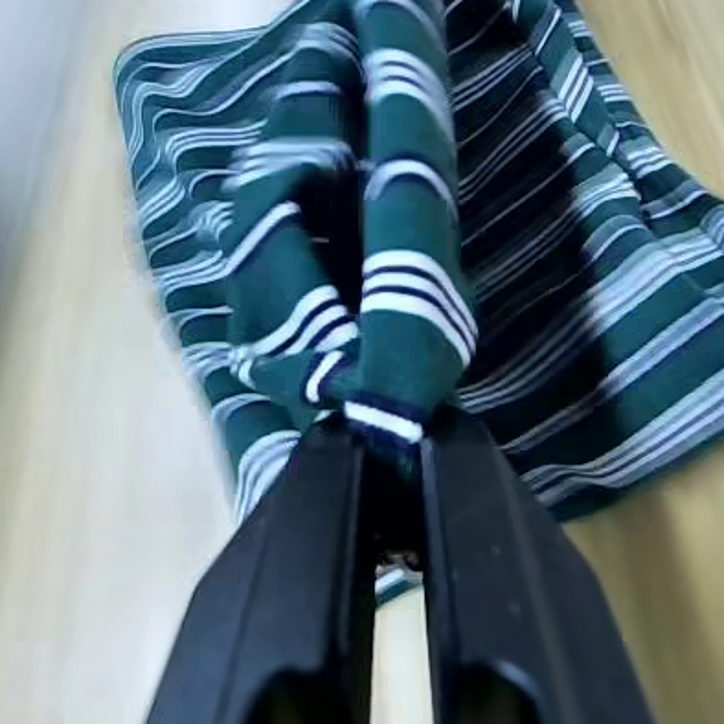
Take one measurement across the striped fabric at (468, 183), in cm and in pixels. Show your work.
True size ≈ 16.8 cm
Opposite edges: (184, 353), (626, 90)
Apparent size = sqrt((626 - 184)^2 + (353 - 90)^2) = 514 px
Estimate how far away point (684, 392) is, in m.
0.14
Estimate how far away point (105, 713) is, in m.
0.15
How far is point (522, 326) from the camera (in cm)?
15.5
